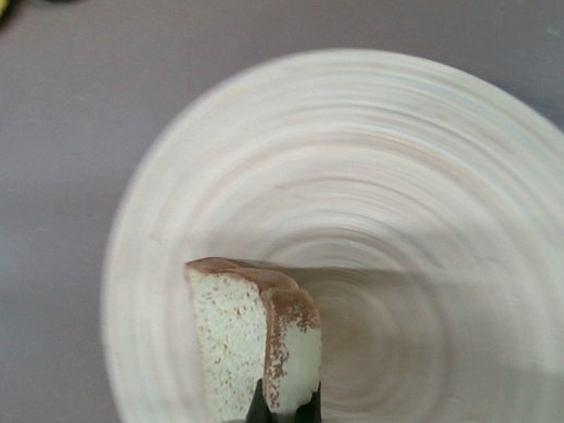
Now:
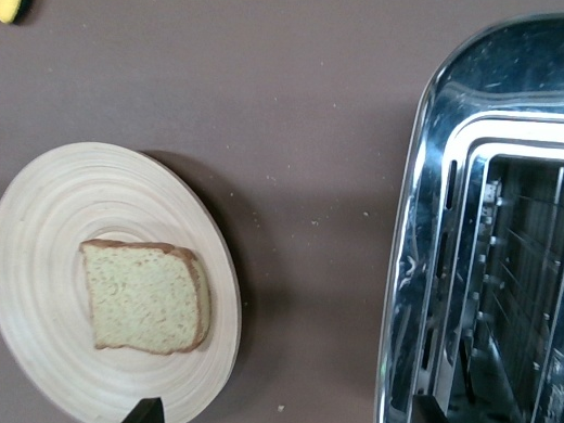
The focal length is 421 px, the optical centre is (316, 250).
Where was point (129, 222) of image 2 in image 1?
[346, 217]
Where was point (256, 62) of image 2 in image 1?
out of view
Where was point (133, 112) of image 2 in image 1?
[336, 19]
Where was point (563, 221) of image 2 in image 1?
out of view
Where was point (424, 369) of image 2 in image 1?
out of view
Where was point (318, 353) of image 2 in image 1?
out of view
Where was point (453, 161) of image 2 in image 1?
out of view
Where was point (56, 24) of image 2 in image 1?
out of view
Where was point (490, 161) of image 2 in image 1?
out of view
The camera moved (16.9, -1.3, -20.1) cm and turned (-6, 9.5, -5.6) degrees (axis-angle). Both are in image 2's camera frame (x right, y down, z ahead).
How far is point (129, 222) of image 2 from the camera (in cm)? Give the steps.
In image 1: (346, 217)
Lens distortion: small
Corrected for the turn = (346, 217) rotated by (6, -9.5, 5.6) degrees = (281, 172)
Shift in x = 281 - 129 = 152 px
Pixels from centre = 281 - 316 = -35 px
Depth = (focal length × move right - pixels from centre × move ahead) / shift = (421 × 16.9 - (-35) × (-20.1)) / 152 = (7114.9 - 703.5) / 152 = 6411.4 / 152 = 42.2 cm
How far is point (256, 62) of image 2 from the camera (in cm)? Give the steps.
In image 1: out of view, so can't triangulate
Depth ≈ 37.2 cm
